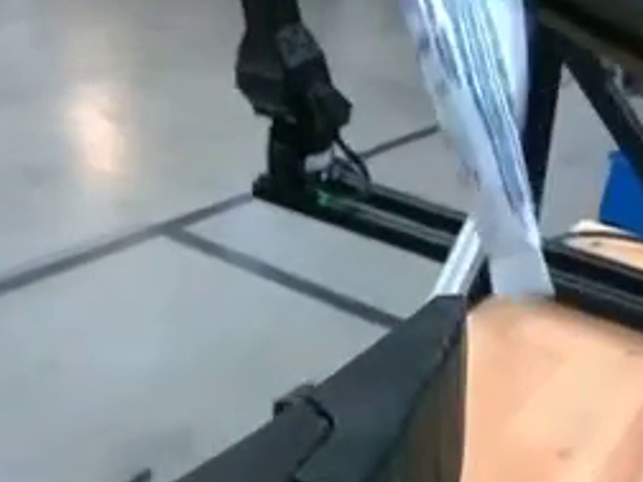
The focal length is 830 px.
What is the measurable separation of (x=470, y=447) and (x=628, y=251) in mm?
330

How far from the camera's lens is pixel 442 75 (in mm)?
137

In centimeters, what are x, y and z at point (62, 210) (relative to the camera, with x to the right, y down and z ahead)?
(-77.7, -10.2, 278.4)

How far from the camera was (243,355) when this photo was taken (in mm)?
2119

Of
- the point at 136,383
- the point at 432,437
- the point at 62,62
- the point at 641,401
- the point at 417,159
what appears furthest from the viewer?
the point at 62,62

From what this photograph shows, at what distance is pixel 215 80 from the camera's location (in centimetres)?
409.7

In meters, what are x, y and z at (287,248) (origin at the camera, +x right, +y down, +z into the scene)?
(-0.092, 0.021, 2.654)

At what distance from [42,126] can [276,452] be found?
11.694ft

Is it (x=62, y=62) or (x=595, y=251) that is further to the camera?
(x=62, y=62)

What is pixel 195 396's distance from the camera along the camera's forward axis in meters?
1.971

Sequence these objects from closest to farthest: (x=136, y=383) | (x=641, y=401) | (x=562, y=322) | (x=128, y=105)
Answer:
(x=641, y=401) → (x=562, y=322) → (x=136, y=383) → (x=128, y=105)

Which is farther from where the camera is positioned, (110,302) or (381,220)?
(110,302)

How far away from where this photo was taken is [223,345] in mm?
2164

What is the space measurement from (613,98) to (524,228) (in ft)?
1.656

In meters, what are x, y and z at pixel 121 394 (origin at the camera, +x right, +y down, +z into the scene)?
(-0.423, 0.333, 1.977)

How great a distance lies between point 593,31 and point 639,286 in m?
0.554

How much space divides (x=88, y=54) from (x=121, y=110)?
2.720 ft

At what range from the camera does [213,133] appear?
3.463m

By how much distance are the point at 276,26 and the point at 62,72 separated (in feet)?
11.664

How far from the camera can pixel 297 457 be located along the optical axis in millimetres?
66

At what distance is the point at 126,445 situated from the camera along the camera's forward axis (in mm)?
1821

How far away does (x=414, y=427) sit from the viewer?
0.073 meters
